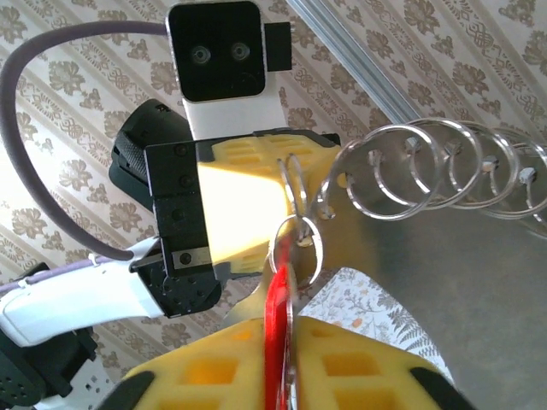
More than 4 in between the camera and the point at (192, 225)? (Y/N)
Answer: Y
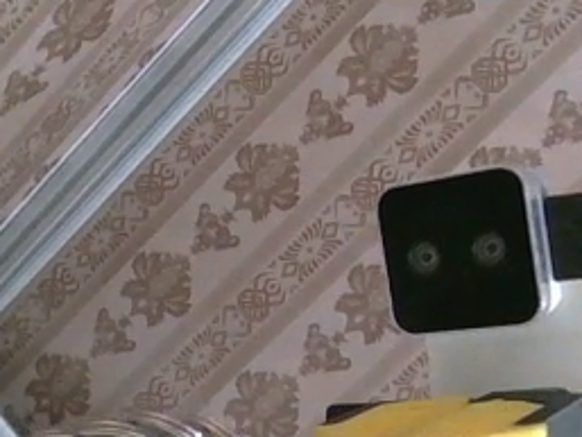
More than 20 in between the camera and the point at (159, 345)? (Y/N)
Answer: Y
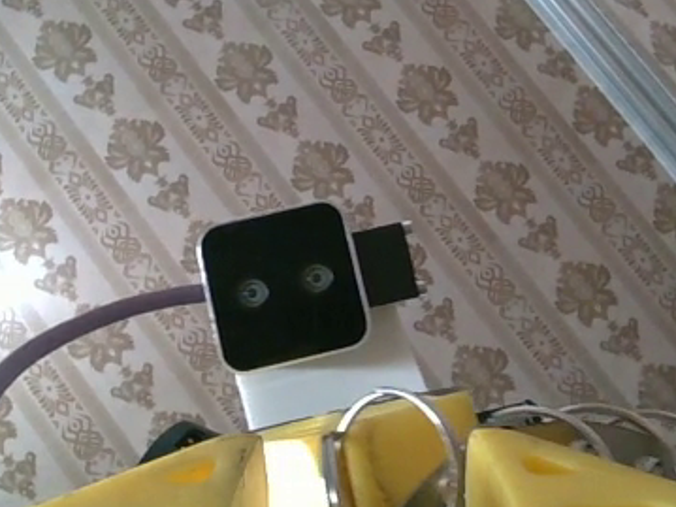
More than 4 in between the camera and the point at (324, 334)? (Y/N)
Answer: Y
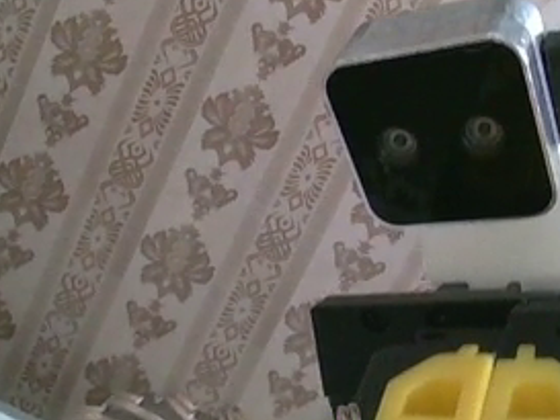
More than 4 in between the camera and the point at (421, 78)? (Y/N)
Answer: Y
